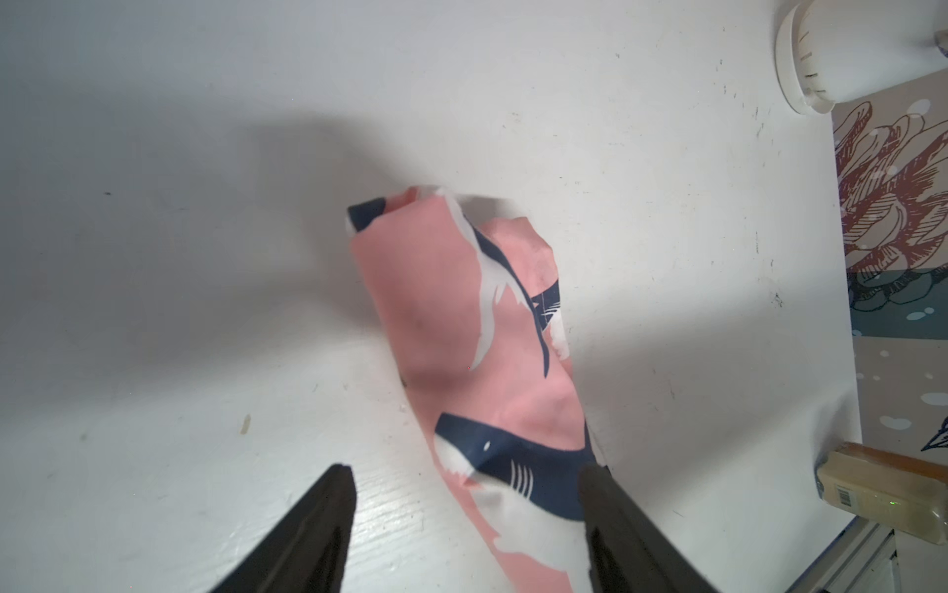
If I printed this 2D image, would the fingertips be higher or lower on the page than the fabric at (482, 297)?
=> lower
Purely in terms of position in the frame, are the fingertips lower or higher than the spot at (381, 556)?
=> higher
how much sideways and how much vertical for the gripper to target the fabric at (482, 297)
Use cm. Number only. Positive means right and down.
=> +0.5, -2.6
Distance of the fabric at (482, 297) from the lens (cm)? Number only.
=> 13.2
